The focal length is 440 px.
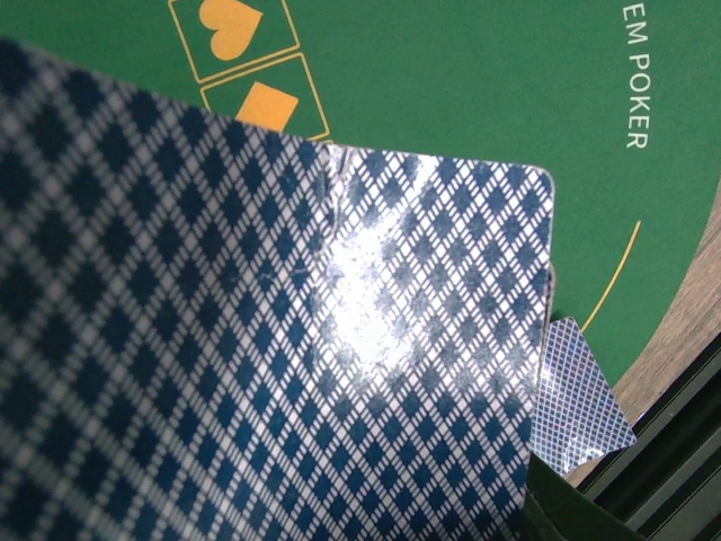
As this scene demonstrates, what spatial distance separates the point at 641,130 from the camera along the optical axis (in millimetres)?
228

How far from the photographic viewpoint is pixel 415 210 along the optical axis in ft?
0.164

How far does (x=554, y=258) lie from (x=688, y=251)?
0.241ft

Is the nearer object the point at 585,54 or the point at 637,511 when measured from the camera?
the point at 585,54

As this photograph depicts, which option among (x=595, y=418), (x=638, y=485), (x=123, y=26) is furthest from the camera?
(x=638, y=485)

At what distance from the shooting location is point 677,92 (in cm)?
22.6

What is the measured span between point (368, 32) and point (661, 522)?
32.5cm

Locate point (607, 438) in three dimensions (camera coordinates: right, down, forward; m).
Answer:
(0.136, 0.092, 0.245)

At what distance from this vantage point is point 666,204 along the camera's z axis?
234 millimetres

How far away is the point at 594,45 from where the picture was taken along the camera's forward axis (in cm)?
22.2

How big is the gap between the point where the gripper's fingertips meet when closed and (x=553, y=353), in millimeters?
177

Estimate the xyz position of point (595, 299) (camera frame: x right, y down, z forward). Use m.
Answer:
(0.126, 0.014, 0.241)

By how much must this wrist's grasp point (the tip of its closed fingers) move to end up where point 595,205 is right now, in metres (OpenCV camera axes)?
(0.122, -0.071, 0.139)

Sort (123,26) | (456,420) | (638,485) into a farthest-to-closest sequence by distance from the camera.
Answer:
(638,485), (123,26), (456,420)

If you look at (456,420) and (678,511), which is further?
(678,511)

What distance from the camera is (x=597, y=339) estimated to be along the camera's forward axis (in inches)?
9.59

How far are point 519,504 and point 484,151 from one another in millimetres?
198

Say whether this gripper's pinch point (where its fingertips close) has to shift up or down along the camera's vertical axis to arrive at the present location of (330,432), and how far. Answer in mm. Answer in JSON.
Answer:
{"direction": "up", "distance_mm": 17}

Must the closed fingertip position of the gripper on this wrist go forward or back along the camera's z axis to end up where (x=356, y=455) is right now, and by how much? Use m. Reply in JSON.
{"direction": "back", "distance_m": 0.045}

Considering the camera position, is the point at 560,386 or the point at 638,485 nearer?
the point at 560,386

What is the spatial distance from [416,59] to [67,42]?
17.8cm

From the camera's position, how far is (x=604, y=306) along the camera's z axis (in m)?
0.241

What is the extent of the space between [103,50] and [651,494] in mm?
392

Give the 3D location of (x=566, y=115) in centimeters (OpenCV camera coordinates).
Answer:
(10.4, -8.2, 22.7)

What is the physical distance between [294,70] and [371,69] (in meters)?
0.039

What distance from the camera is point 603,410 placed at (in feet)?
0.792

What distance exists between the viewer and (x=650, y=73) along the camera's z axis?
224mm
